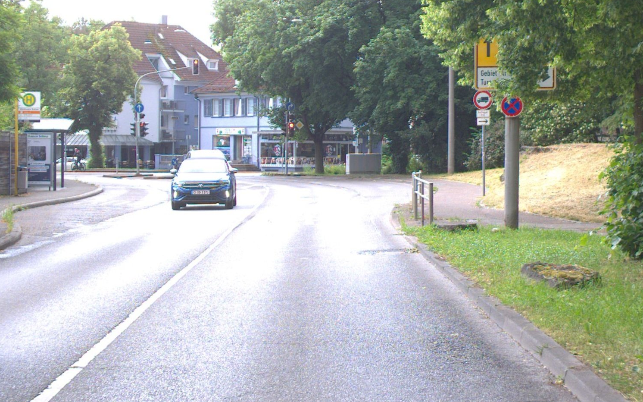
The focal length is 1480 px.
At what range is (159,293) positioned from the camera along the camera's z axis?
16425mm

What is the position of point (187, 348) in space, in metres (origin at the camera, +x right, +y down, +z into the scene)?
(-1.07, 1.16, 11.77)

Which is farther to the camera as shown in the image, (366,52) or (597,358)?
(366,52)

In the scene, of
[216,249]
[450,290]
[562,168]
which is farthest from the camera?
[562,168]

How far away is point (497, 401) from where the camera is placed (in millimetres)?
9180

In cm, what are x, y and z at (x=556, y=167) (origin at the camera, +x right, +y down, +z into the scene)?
(783, -110, 4910)

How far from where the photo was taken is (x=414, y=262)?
20872 millimetres

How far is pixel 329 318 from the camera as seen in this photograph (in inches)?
544

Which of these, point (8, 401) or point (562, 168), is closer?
point (8, 401)

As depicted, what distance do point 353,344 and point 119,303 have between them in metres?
4.11

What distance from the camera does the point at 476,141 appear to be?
257 ft

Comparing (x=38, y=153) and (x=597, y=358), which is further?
(x=38, y=153)

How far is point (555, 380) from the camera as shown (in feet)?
33.0

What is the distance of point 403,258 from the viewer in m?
21.9

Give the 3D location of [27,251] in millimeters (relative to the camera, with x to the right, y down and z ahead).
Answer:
(-4881, 831, 24601)

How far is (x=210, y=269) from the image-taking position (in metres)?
20.0

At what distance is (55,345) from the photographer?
11952mm

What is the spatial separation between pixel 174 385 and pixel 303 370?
41.6 inches

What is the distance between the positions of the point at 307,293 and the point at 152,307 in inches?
86.7

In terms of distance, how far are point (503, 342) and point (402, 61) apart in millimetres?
64353

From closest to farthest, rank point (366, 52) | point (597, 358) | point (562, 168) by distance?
point (597, 358) < point (562, 168) < point (366, 52)

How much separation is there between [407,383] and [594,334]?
2.17 metres

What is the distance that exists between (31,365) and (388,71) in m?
66.4
